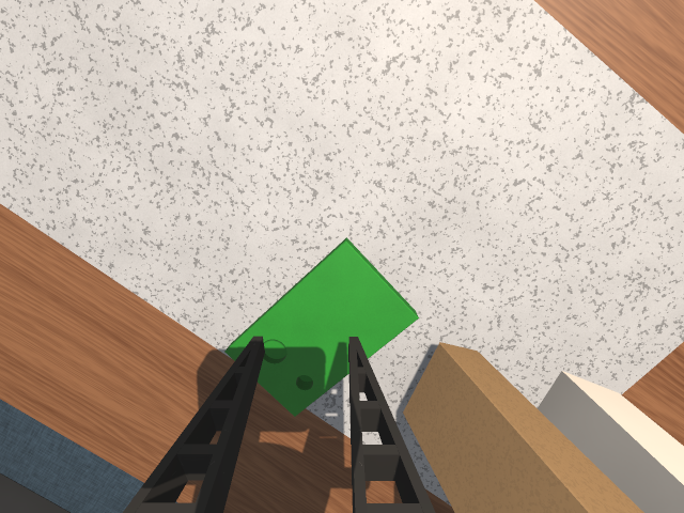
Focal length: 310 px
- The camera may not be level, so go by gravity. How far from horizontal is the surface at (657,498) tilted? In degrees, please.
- 90°.
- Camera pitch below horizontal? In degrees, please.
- 76°.
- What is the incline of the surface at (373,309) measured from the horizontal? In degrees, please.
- 0°.
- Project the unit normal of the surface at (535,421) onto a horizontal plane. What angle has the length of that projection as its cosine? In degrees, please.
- 0°.
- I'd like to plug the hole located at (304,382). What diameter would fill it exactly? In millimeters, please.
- 10 mm.
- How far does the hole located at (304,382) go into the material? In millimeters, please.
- 8 mm.
